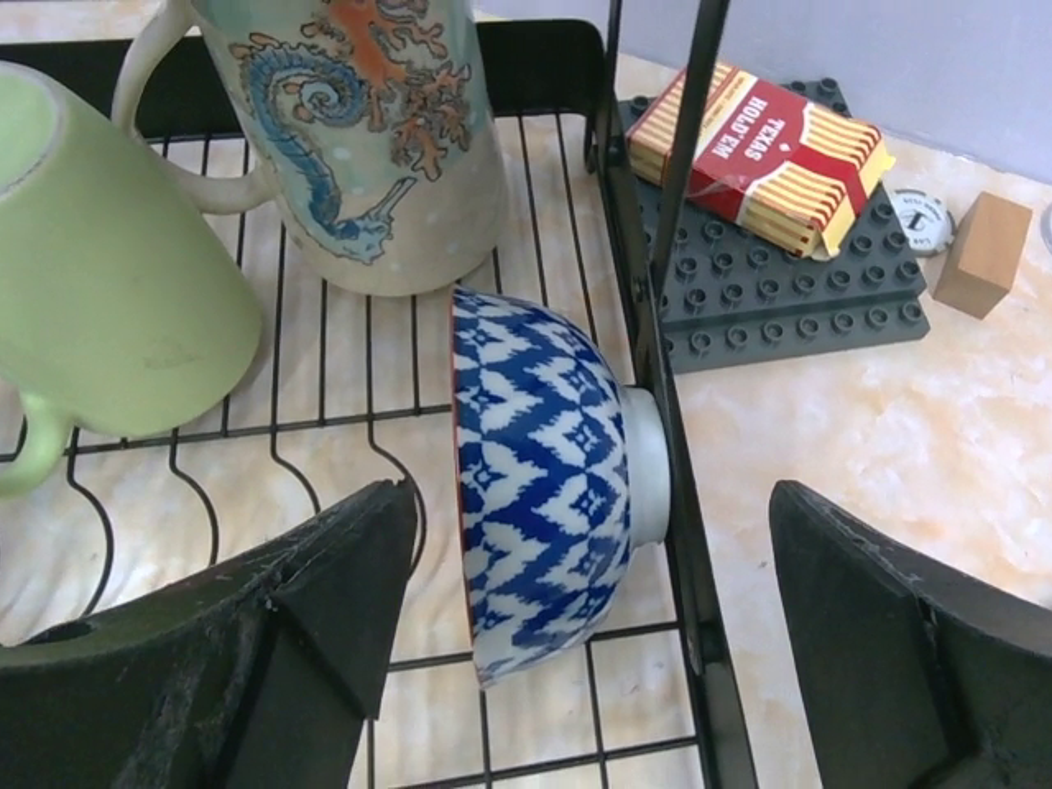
the wooden block @ (987,257) is the destination; in depth from the camera, the blue-and-white patterned bowl @ (543,477) goes farther
Sliding the card box @ (763,158) over to the blue-and-white patterned bowl @ (543,477) would move it in the image in this vertical direction: down.
camera-frame move from the card box @ (763,158) to the wooden block @ (987,257): 4.0 inches to the right, 1.6 inches down and 0.4 inches forward
depth from camera, the dark studded plate @ (779,288) vs the blue-and-white patterned bowl @ (543,477): farther
The answer for where the dark studded plate @ (779,288) is vertically in the image relative to the blue-and-white patterned bowl @ (543,477) is up.
Toward the cream dragon mug @ (370,132), the blue-and-white patterned bowl @ (543,477) needs a camera-frame move of 2.2 inches to the left, 3.9 inches up and 2.0 inches forward.
To place the light-green mug @ (56,247) at the cream dragon mug @ (370,132), the robot would have to move it horizontally to the right in the image.
